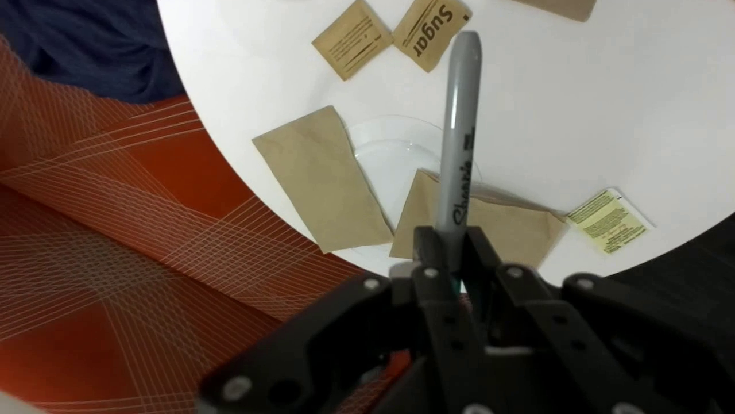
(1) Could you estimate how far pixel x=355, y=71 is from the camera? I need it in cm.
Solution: Approx. 40.1 centimetres.
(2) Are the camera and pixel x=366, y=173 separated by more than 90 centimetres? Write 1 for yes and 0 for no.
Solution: 0
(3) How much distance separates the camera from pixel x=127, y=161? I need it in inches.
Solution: Approx. 34.4 inches.
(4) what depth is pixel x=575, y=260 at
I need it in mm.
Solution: Approx. 454 millimetres.
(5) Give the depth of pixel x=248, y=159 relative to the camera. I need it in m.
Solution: Approx. 0.481 metres.
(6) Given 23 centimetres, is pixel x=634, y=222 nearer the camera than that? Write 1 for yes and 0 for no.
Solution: 0
